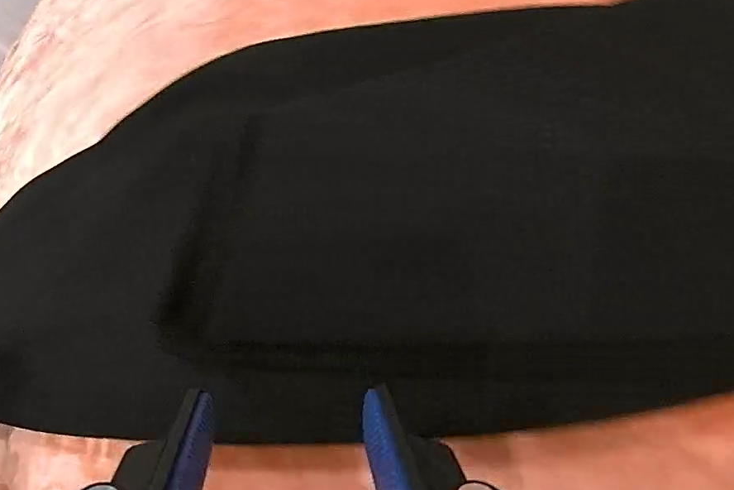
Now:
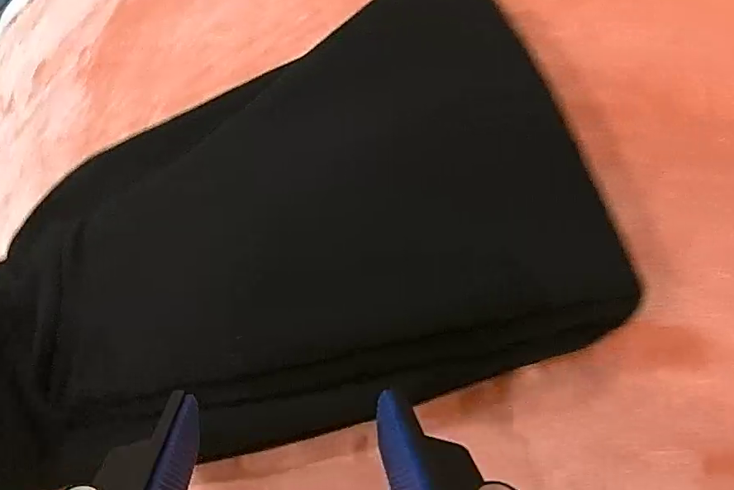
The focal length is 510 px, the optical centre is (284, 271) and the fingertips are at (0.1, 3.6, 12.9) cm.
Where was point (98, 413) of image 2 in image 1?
[219, 359]
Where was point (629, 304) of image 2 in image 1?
out of view
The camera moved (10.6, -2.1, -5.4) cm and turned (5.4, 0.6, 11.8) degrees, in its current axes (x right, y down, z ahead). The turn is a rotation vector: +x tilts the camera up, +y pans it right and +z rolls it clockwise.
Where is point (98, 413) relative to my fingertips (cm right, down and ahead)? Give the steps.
Match in image 1: (219, 359)
Lens distortion: too large to triangulate
Depth: about 28.1 cm
Right of the camera: about -11.1 cm
Down from the camera: about 8.4 cm
From the fingertips = (right, down, depth) - fingertips = (-11.1, 8.4, 28.1) - (0.1, 3.6, 12.9) = (-11.2, 4.8, 15.2) cm
If I closed now, would that point be between the fingertips? no
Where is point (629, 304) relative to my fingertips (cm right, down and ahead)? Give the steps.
Match in image 1: out of view, so can't triangulate
Depth: about 15.0 cm
Right of the camera: about 12.2 cm
Down from the camera: about 1.1 cm
From the fingertips = (right, down, depth) - fingertips = (12.2, 1.1, 15.0) - (0.1, 3.6, 12.9) = (12.1, -2.5, 2.1) cm
If I closed now, would that point be between the fingertips? no
